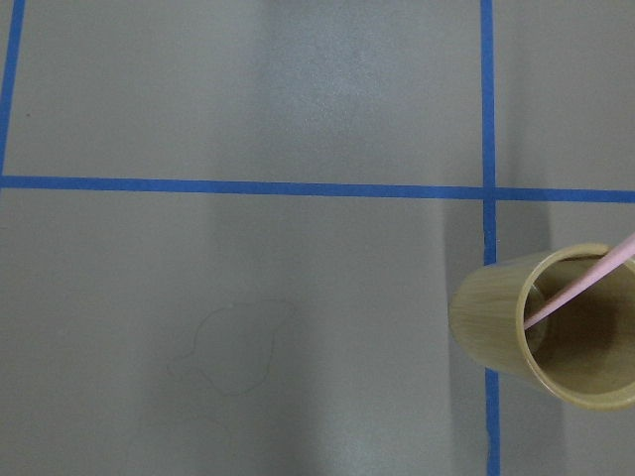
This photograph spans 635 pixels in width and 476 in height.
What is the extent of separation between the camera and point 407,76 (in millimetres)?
378

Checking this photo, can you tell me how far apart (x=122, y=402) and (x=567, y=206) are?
0.378 m

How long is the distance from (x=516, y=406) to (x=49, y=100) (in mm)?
445

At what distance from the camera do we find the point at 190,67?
0.381 metres

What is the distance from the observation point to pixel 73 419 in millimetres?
348

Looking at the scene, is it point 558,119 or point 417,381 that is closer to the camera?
point 417,381

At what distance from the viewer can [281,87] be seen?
1.241ft

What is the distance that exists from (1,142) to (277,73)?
23.4cm

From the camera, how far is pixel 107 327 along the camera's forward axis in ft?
1.169

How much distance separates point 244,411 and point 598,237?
0.307m

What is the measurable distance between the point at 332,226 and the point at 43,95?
10.41 inches

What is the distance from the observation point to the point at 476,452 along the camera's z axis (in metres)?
0.342

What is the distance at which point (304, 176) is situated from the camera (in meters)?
0.369

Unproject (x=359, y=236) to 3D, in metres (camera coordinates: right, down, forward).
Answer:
(0.032, 0.000, 0.363)

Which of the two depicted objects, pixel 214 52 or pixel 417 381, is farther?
pixel 214 52

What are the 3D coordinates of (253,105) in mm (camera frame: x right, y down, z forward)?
(-54, -108, 377)

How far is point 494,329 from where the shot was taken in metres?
0.260

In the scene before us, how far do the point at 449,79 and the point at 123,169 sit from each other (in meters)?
0.276

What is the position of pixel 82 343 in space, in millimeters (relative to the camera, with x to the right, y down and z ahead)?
(-183, 83, 355)

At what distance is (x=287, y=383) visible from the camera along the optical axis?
0.350 m

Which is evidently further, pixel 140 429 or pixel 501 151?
pixel 501 151
